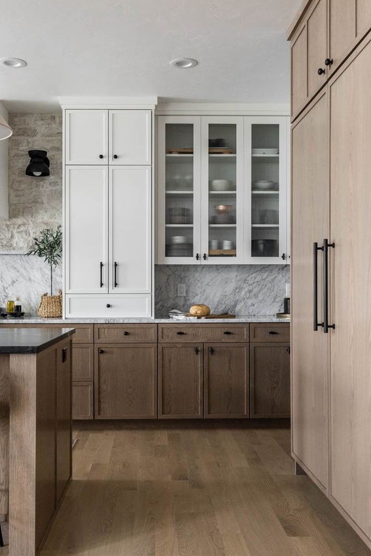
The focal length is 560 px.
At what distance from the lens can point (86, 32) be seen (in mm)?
3568

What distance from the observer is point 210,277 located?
17.1 ft

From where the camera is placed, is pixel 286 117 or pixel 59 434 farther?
pixel 286 117

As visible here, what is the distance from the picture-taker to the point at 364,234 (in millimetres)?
2182

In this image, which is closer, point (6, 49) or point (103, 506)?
point (103, 506)

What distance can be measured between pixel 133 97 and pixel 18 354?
10.0ft

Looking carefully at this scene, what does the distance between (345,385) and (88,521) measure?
1.40 meters

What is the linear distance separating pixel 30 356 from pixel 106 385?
2.23 m

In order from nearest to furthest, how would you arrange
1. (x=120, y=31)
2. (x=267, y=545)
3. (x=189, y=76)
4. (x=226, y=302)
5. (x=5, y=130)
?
1. (x=267, y=545)
2. (x=5, y=130)
3. (x=120, y=31)
4. (x=189, y=76)
5. (x=226, y=302)

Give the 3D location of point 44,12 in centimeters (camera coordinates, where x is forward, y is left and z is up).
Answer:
(331, 81, 153)

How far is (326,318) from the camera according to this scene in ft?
8.64

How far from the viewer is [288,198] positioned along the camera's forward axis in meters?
4.88

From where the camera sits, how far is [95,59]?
3.98m

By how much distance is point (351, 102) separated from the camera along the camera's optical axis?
7.64 feet

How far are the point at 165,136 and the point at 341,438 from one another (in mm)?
3278

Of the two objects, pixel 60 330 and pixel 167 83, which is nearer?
pixel 60 330

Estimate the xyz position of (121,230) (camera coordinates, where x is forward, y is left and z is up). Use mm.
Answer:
(4754, 537, 394)

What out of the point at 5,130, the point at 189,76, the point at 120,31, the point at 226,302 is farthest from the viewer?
the point at 226,302

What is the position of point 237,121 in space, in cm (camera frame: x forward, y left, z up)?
(492, -45, 135)

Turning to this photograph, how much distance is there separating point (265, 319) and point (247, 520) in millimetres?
2119

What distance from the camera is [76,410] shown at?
4.47 metres

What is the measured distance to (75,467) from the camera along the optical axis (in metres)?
3.54

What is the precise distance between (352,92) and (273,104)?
8.76 ft
